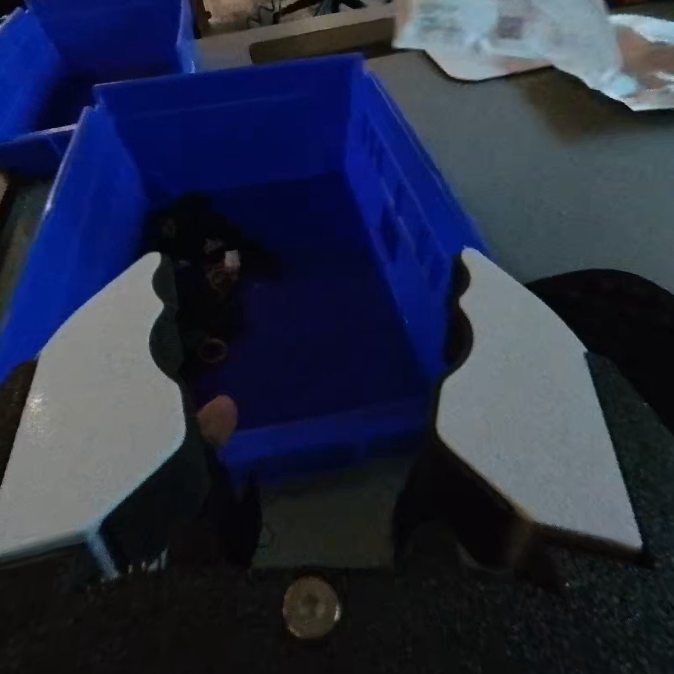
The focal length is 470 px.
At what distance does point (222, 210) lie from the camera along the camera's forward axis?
394mm

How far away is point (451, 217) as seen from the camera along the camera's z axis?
23.2 cm

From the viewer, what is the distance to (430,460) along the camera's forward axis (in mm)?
78

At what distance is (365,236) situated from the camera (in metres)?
0.365

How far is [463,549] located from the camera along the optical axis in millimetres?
77

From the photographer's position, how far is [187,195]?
0.394 meters

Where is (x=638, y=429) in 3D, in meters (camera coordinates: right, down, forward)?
(0.047, 0.014, 0.078)

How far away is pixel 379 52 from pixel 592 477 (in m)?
0.646

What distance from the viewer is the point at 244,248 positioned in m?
0.353

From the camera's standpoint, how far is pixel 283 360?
0.983 ft

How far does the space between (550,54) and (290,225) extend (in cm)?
22.3

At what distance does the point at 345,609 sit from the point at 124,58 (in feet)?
2.463

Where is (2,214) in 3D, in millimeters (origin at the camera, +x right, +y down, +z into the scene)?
(-319, -118, 416)

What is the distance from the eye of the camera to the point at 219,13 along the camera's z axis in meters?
2.627

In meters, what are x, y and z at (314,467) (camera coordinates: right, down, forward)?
(-0.013, 0.065, 0.253)
